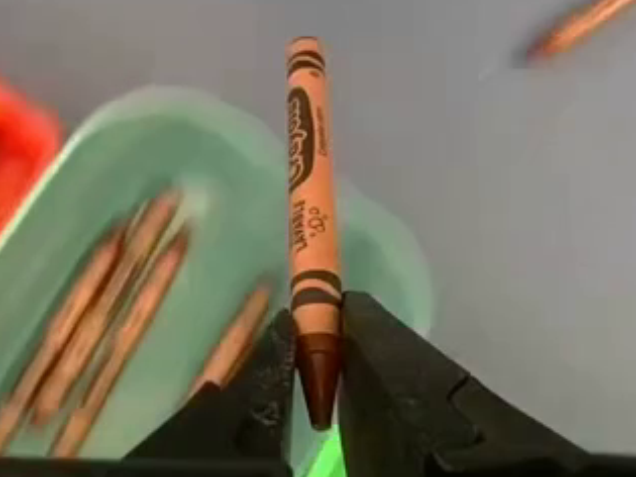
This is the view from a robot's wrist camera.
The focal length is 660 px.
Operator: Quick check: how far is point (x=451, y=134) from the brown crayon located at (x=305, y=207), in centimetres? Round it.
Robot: Around 14 cm
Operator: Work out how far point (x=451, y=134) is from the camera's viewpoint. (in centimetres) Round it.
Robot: Around 23 cm
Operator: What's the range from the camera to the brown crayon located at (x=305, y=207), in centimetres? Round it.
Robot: Around 11 cm
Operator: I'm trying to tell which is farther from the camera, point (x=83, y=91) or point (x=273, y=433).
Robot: Point (x=83, y=91)
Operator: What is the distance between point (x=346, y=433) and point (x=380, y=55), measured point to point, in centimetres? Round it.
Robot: Around 17 cm
